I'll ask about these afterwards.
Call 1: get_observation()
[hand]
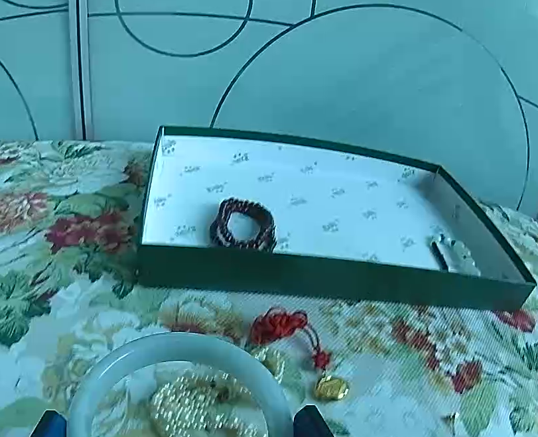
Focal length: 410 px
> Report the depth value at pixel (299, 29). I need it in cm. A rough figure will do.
44
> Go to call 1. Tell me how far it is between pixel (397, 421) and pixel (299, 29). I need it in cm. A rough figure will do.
41
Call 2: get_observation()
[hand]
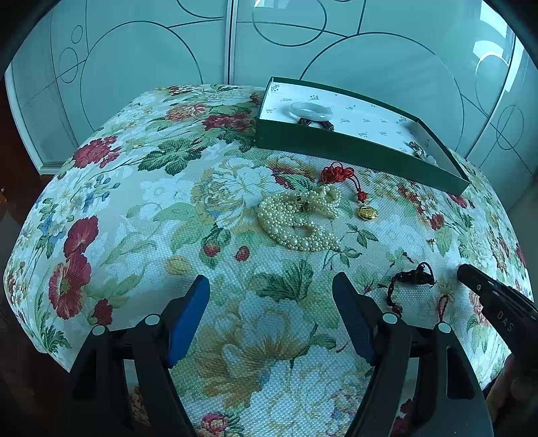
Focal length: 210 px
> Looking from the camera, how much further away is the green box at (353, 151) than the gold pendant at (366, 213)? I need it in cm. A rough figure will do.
3
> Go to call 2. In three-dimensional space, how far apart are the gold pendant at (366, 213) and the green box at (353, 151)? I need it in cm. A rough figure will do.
8
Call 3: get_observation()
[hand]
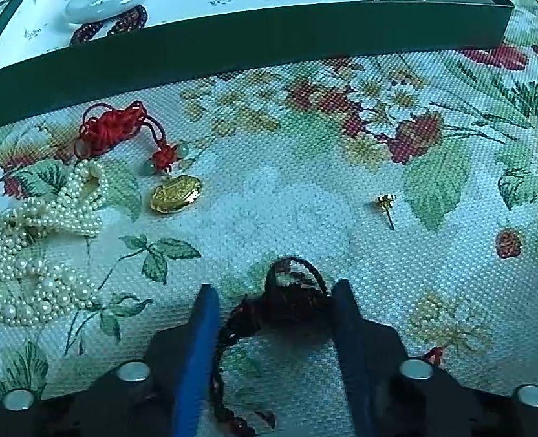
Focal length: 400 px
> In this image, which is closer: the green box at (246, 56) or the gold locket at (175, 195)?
gold locket
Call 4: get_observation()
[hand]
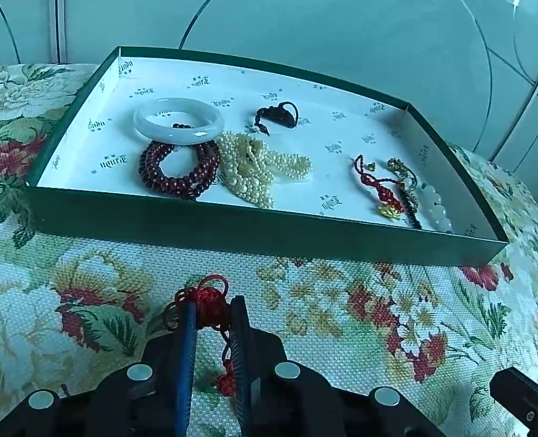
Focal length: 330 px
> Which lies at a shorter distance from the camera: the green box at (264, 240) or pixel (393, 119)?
green box at (264, 240)
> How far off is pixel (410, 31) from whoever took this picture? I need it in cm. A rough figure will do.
34
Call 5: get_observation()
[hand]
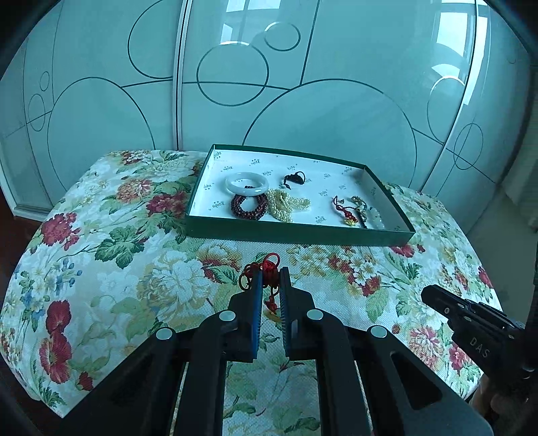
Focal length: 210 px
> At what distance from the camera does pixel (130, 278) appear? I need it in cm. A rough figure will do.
18
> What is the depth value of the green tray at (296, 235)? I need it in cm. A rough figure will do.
25
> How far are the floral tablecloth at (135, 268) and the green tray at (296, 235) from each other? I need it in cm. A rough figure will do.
19
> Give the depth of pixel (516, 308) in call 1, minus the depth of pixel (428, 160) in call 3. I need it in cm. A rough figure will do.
15
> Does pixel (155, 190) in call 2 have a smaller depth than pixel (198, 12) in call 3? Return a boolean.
true
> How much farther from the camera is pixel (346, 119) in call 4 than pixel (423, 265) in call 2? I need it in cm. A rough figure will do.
18
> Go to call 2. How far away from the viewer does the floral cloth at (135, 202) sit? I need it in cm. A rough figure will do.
16
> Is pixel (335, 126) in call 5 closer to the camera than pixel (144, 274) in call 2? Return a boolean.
false
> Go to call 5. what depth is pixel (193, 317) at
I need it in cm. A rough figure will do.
17
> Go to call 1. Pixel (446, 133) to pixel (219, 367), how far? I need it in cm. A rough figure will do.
50
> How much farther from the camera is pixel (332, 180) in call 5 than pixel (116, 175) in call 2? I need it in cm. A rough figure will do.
22
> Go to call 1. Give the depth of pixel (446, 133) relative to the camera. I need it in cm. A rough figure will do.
52
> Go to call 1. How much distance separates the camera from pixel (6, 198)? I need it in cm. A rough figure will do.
32
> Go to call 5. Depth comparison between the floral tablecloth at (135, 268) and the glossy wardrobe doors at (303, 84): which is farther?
glossy wardrobe doors
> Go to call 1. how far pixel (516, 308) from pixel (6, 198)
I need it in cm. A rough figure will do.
47
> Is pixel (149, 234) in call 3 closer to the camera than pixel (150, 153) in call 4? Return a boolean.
true
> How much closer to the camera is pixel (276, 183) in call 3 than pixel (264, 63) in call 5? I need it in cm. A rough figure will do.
16
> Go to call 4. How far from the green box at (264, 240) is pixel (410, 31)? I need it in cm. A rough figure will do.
36
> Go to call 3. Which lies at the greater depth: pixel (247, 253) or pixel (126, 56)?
pixel (126, 56)
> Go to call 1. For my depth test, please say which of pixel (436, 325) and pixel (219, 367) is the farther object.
pixel (436, 325)
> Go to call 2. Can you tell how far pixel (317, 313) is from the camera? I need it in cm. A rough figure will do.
12
